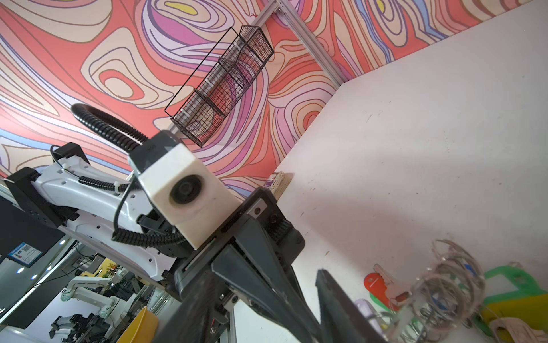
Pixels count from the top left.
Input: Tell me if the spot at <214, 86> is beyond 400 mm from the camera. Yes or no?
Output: Yes.
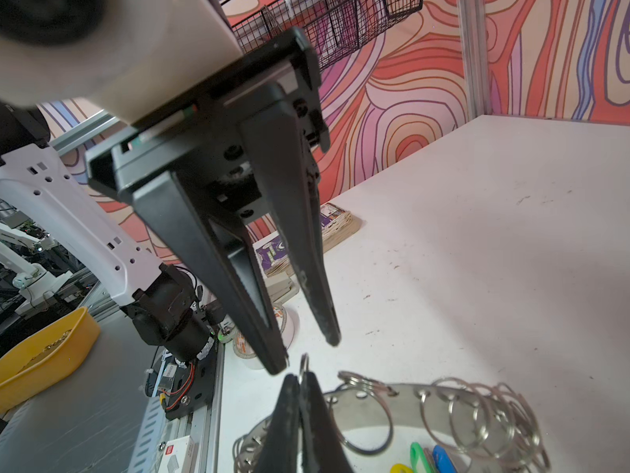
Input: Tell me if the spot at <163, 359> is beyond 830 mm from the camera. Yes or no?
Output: No.
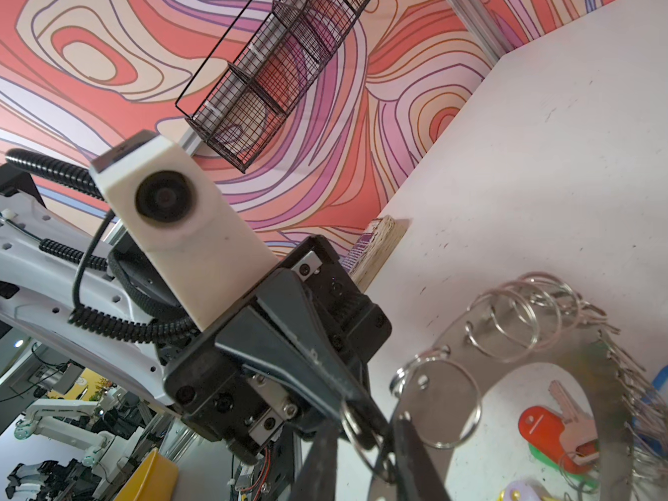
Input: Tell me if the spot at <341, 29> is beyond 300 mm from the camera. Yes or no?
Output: Yes.
